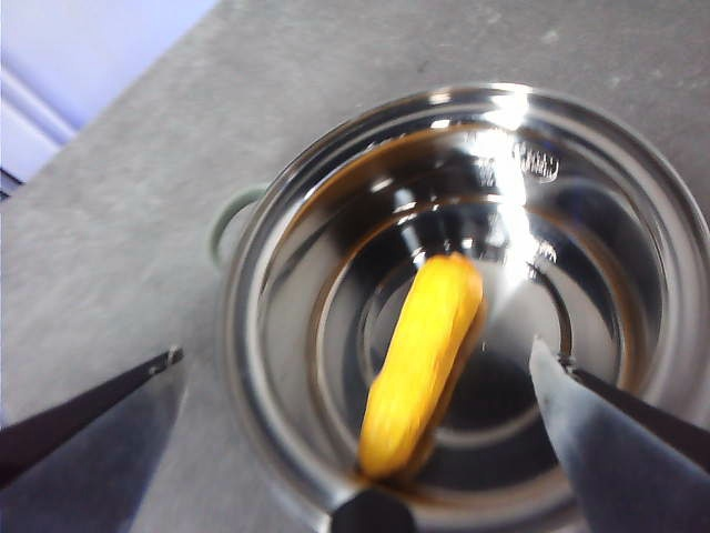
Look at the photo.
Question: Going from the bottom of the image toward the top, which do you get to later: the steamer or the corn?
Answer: The steamer

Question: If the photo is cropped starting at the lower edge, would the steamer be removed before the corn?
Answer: No

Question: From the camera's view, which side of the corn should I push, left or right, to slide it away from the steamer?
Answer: Left

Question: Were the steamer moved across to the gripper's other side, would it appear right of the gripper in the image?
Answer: Yes

